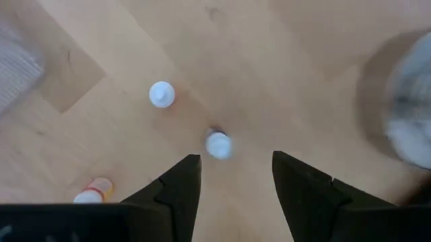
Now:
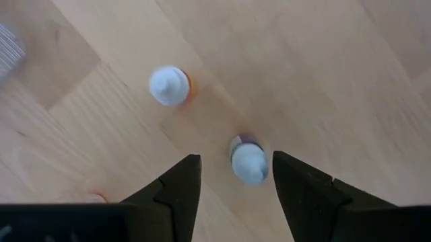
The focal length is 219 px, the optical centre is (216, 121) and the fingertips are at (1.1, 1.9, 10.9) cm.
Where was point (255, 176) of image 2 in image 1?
[223, 154]
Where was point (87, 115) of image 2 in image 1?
[94, 116]
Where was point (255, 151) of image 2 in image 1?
[222, 138]
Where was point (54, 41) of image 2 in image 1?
[67, 59]
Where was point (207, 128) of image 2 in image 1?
[187, 123]
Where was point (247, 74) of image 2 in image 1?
[214, 82]
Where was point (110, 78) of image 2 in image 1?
[113, 88]
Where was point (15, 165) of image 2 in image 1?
[35, 158]
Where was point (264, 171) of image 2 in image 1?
[229, 151]
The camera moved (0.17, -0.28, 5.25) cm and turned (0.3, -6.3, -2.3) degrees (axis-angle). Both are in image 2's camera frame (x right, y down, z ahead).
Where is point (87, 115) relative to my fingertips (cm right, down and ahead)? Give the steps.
In image 1: (94, 116)
Lens distortion: small
With the camera's turn undone = (94, 116) rotated by (-0.3, 6.3, 2.3) degrees = (124, 113)
Shift in x = 124 − 87 = 37 px
Pixels from centre = 124 − 216 = -92 px
Depth = (focal length × move right − pixels from centre × move ahead) ÷ shift = (219 × 0.17 − (-92) × 5.25) ÷ 37 = (37.23 − (-483)) ÷ 37 = 520.23 ÷ 37 = 14.1 cm
Right of the camera = (x − centre x) × depth ÷ focal length = (87 − 216) × 14.1 ÷ 219 = -8.3 cm
Down from the camera = (y − centre y) × depth ÷ focal length = (115 − 121) × 14.1 ÷ 219 = -0.4 cm
Offset = (right, down, depth) − fingertips = (-8.3, -0.4, 14.1) − (1.1, 1.9, 10.9) = (-9.4, -2.3, 3.2) cm
Between the fingers? no
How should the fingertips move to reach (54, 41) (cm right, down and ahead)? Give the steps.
In image 1: (67, 59)
Lens distortion: small
With the camera's turn undone = (67, 59) rotated by (-0.3, 6.3, 2.3) degrees = (102, 59)
Shift in x = 102 − 54 = 48 px
Pixels from centre = 102 − 216 = -114 px
Depth = (focal length × move right − pixels from centre × move ahead) ÷ shift = (219 × 0.17 − (-114) × 5.25) ÷ 48 = (37.23 − (-598.5)) ÷ 48 = 635.73 ÷ 48 = 13.2 cm
Right of the camera ≈ -9.9 cm
Down from the camera ≈ -4.9 cm
Offset = (right, down, depth) − fingertips = (-9.9, -4.9, 13.2) − (1.1, 1.9, 10.9) = (-11.0, -6.8, 2.3) cm
Between the fingers? no
